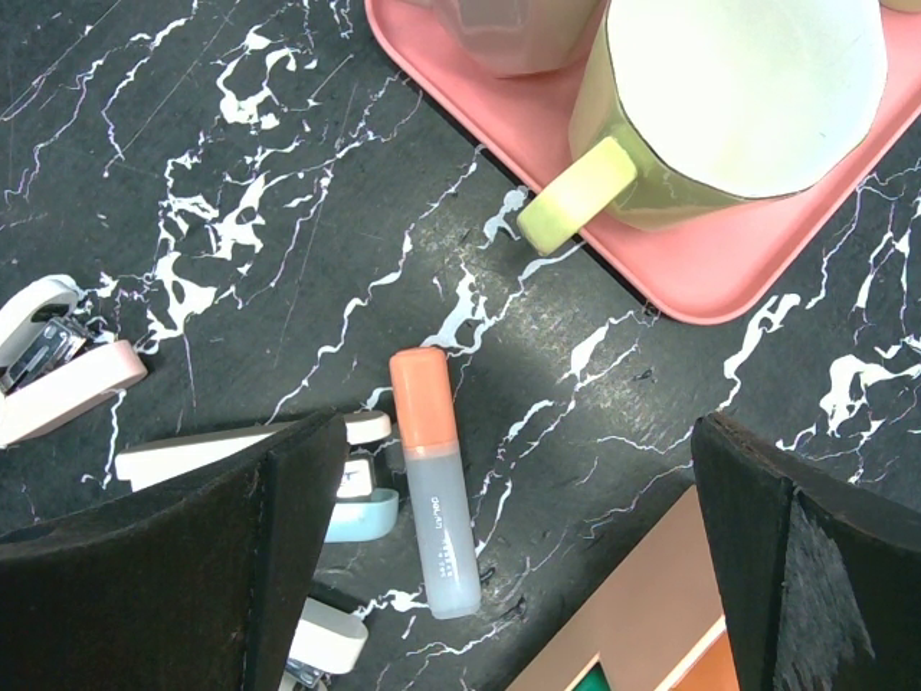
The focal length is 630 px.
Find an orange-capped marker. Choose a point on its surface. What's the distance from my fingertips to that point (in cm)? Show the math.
Where the fingertips would meet: pixel (515, 426), depth ≈ 14.9 cm
Orange-capped marker: pixel (432, 477), depth ≈ 26.4 cm
Ahead = object depth - fingertip depth = 26.4 - 14.9 = 11.5 cm
Right of the fingertips ≈ -4.1 cm
Down from the fingertips ≈ 3.5 cm
Distance = √(ahead² + right² + down²) = √(11.5² + (-4.1)² + 3.5²) = 12.7 cm
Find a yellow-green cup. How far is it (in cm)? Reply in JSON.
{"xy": [743, 101], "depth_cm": 17.1}
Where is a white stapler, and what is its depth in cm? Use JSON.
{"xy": [25, 380], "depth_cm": 23.8}
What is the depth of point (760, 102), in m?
0.172
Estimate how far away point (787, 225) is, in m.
0.290
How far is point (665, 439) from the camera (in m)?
0.292
